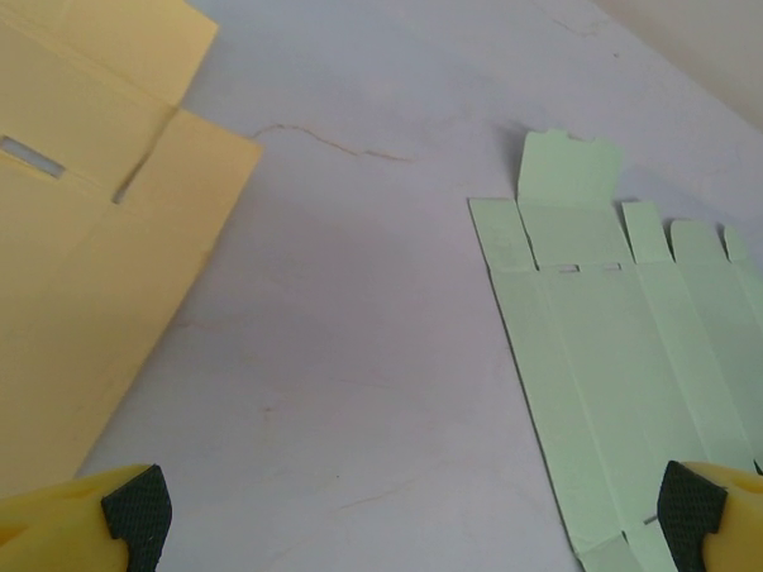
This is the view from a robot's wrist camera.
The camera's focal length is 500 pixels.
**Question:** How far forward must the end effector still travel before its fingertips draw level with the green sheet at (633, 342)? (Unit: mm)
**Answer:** 202 millimeters

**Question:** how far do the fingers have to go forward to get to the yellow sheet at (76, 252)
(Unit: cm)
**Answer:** 8.2 centimeters

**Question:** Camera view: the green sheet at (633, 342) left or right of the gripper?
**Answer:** Right

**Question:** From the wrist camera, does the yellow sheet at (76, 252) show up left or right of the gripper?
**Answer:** Left

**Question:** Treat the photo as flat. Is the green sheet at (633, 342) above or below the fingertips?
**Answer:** Above

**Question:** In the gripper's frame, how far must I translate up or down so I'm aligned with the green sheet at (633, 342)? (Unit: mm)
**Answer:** Down: 85 millimeters

